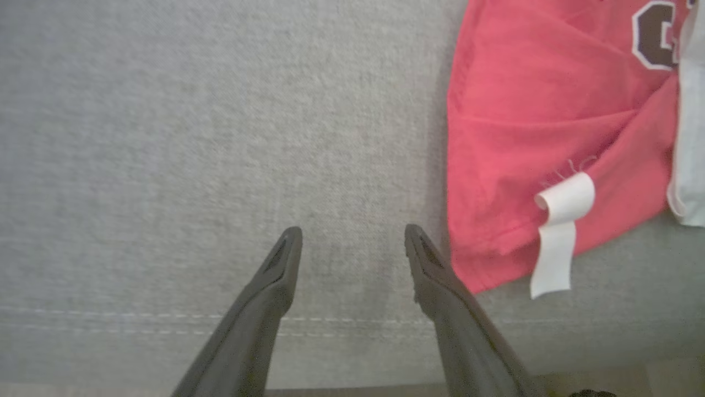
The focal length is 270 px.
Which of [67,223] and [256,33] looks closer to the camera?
[67,223]

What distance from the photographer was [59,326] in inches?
3.54

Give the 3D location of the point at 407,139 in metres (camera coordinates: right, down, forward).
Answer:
(0.026, -0.033, 0.124)

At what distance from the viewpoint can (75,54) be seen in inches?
4.14

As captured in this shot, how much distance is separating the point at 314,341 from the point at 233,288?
3.8 centimetres

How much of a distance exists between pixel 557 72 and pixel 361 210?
128 millimetres

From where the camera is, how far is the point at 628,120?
0.430 ft

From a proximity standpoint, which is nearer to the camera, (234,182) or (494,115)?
(234,182)

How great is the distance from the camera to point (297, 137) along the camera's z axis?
0.115 meters

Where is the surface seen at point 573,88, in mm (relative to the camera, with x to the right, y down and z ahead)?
(115, -63, 135)

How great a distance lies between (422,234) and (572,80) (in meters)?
0.124

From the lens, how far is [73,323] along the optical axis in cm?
9.1

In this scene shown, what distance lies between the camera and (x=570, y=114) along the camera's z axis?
135 millimetres

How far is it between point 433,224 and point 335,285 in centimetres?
5.1

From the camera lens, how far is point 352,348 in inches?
4.36

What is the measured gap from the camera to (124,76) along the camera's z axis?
0.107 meters

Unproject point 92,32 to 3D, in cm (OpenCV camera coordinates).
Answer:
(-11.3, -7.7, 10.9)

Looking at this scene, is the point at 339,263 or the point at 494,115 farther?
the point at 494,115

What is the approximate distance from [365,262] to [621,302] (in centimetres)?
14.1

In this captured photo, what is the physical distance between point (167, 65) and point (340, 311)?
126mm

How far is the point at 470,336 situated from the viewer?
0.204 ft
